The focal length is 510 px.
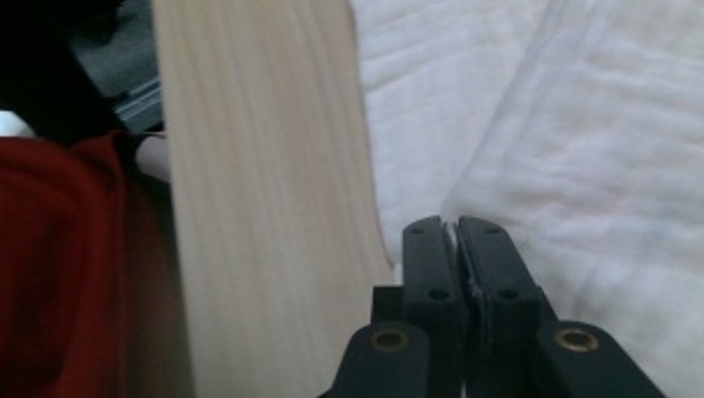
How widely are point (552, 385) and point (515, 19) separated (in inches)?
5.29

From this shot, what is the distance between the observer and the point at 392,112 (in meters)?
0.160

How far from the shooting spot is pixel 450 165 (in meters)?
0.140

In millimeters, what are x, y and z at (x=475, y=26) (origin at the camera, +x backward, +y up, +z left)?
(-166, 57, -41)

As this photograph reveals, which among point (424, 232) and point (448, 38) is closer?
point (424, 232)

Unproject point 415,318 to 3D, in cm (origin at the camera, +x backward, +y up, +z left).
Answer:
(-7.5, -1.8, -1.0)

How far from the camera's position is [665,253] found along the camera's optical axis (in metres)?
0.092

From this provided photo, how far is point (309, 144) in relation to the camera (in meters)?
0.160

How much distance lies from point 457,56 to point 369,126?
3.7cm

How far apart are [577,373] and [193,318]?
11.3 cm

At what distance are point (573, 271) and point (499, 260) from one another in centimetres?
2.5

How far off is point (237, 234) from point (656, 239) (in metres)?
0.111

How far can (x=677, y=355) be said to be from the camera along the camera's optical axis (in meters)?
0.085

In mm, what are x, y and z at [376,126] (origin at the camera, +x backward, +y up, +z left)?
(-159, 23, -8)

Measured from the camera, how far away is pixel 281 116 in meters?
0.172

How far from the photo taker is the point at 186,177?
0.174 metres

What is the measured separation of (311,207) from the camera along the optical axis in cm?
14.7

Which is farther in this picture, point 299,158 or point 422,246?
point 299,158

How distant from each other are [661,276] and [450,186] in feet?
0.183

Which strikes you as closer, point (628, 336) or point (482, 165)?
point (628, 336)

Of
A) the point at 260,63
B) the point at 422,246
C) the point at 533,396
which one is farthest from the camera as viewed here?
the point at 260,63

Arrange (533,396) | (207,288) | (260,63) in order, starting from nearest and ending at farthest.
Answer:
(533,396)
(207,288)
(260,63)

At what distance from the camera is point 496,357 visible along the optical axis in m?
0.073
